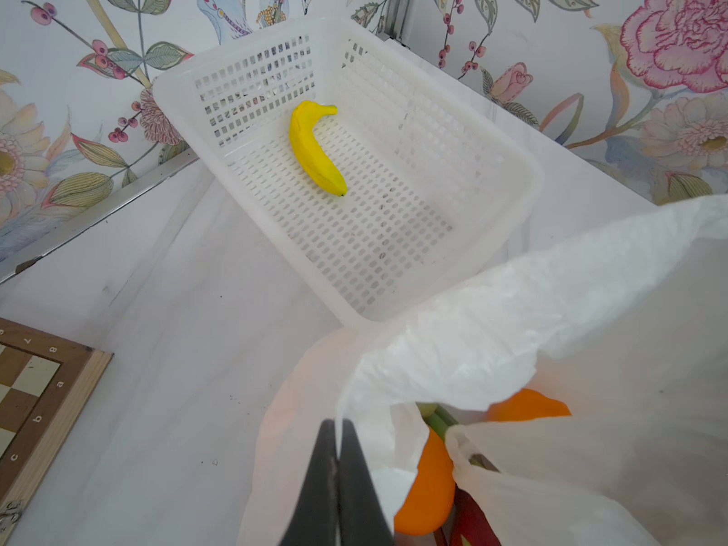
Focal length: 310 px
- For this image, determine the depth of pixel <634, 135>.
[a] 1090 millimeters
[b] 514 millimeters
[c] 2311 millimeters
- b
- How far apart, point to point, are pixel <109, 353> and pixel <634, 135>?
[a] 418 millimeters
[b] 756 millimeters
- b
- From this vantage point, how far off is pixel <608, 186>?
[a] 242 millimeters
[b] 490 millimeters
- b
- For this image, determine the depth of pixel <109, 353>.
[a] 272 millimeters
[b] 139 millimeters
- a
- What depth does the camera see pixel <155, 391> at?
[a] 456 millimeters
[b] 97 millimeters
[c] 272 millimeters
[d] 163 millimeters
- c
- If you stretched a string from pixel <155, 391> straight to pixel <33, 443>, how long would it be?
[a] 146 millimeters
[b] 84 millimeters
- b
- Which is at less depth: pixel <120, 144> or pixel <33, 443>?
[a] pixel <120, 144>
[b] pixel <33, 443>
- b
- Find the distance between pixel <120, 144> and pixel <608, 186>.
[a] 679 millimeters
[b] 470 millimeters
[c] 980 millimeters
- a
